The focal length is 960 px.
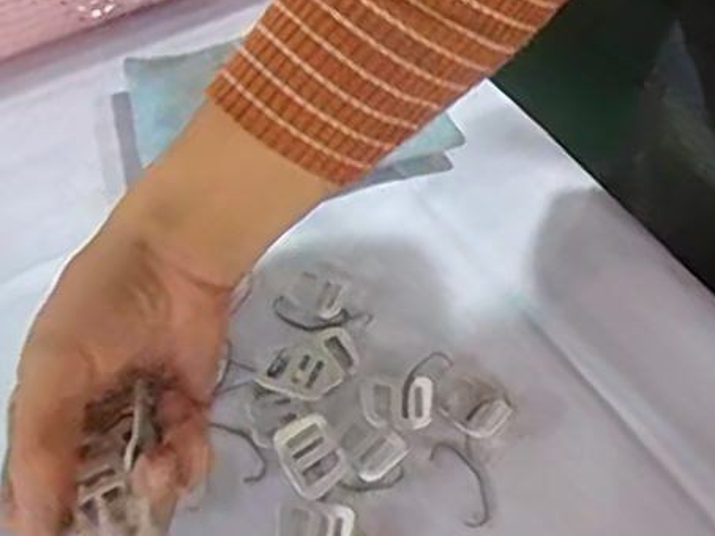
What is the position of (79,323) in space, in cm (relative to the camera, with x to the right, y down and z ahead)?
(-9.1, 1.7, 32.1)

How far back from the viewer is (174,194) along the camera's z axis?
336 millimetres

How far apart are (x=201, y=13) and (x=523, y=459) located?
334 millimetres

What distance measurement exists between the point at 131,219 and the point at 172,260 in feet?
0.066

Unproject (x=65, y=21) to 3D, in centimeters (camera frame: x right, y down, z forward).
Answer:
(-17.4, -14.8, 56.3)

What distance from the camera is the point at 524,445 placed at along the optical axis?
0.441 metres

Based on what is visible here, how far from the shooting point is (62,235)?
0.494m

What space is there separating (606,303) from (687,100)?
0.144 metres

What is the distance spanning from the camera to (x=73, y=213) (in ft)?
1.650

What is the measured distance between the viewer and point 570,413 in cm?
45.1

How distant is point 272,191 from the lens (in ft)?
1.141

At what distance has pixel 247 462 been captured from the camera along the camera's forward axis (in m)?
0.432

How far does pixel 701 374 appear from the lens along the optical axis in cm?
46.8

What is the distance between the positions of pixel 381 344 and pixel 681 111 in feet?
0.751

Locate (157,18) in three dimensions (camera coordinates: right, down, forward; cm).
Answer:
(-12.5, -15.6, 58.7)

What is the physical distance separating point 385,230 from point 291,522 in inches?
6.30

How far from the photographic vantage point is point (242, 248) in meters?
0.351
